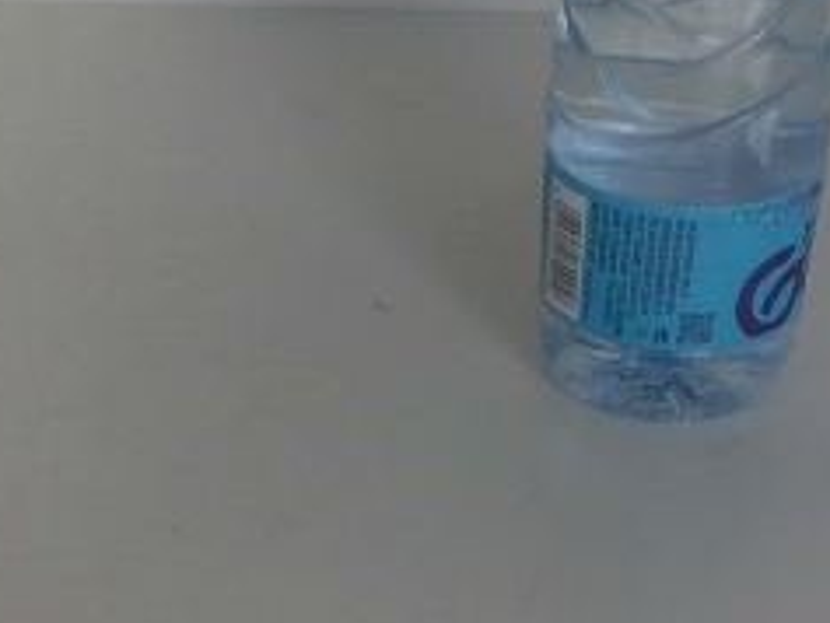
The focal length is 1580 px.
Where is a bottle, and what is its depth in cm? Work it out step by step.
Pixel: (695, 50)
Edges: (547, 121), (827, 133)
Size in the image = sqrt((827 - 547)^2 + (133 - 121)^2) = 280 px
Real size ≈ 6.2 cm
Depth = focal length * real size / size in the image = 1580 * 6.2 / 280 = 35.0 cm
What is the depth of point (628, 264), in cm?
35.9
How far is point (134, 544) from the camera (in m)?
0.361
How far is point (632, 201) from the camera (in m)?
0.349
